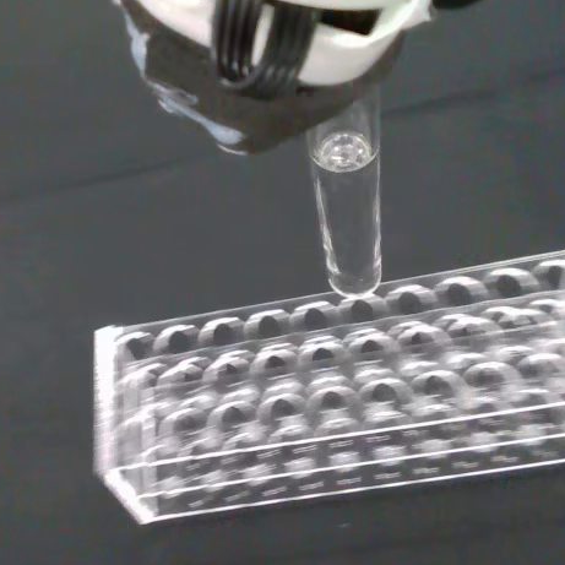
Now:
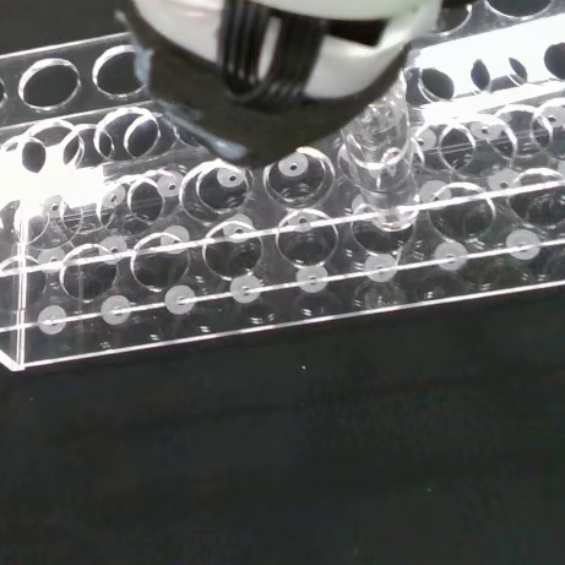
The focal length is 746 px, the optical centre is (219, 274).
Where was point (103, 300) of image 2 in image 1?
[205, 478]
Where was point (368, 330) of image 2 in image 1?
[384, 499]
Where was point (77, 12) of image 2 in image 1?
[180, 268]
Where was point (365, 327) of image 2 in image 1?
[383, 497]
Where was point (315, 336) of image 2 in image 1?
[349, 503]
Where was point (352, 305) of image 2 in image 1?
[374, 481]
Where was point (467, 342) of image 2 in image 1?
[451, 509]
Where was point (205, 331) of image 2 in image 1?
[273, 497]
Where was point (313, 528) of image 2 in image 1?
out of view
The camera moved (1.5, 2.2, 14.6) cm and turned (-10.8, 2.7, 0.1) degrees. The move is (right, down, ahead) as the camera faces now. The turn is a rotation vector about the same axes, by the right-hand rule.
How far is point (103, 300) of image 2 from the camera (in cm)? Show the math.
In image 1: (205, 478)
Lens distortion: small
Corrected for the turn = (205, 478) rotated by (10.8, -2.7, -0.1) degrees = (171, 333)
Parallax in x = 171 - 103 = 68 px
Pixels from centre = 171 - 219 = -48 px
Depth = (focal length × move right - pixels from centre × move ahead) / parallax = (746 × 1.5 - (-48) × 14.6) / 68 = (1119 - (-700.8)) / 68 = 1819.8 / 68 = 26.8 cm
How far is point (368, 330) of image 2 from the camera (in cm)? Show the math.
In image 1: (384, 499)
Lens distortion: small
Corrected for the turn = (384, 499) rotated by (10.8, -2.7, -0.1) degrees = (342, 351)
Parallax in x = 342 - 368 = -26 px
Pixels from centre = 342 - 219 = 123 px
Depth = (focal length × move right - pixels from centre × move ahead) / parallax = (746 × 1.5 - 123 × 14.6) / (-26) = (1119 - 1795.8) / (-26) = -676.8 / (-26) = 26.0 cm
